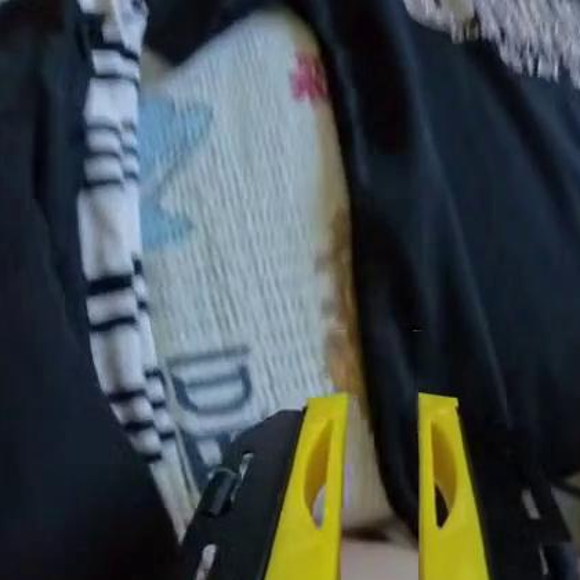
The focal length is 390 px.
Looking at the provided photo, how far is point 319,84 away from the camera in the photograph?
266 mm

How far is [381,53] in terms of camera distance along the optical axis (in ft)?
0.846

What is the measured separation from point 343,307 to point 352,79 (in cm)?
16.4

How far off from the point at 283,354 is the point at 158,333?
0.073 meters

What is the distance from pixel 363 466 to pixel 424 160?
0.646 feet

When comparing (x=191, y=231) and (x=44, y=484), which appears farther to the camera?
(x=191, y=231)

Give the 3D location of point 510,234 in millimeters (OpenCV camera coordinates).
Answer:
(150, -46, 245)

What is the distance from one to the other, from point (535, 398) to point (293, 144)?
24.0 centimetres

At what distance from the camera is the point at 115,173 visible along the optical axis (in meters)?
0.214

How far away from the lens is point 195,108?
256 millimetres

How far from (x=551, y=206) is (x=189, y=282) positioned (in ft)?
0.856

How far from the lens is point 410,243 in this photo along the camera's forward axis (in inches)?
9.08

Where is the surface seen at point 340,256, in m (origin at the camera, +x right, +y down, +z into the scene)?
(0.030, -0.021, 0.238)

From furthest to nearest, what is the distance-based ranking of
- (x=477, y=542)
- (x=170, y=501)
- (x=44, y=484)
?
(x=170, y=501), (x=44, y=484), (x=477, y=542)

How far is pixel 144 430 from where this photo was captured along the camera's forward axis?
19.0cm

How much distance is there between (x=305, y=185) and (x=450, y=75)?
0.156m

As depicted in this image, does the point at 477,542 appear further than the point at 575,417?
No

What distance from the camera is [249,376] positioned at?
8.40 inches

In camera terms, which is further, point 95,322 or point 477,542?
point 95,322

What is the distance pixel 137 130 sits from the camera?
0.823 ft

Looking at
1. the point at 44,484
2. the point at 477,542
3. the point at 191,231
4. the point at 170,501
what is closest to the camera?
the point at 477,542

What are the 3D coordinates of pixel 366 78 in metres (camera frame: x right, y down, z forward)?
(0.046, -0.152, 0.258)

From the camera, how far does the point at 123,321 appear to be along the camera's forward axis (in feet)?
0.672
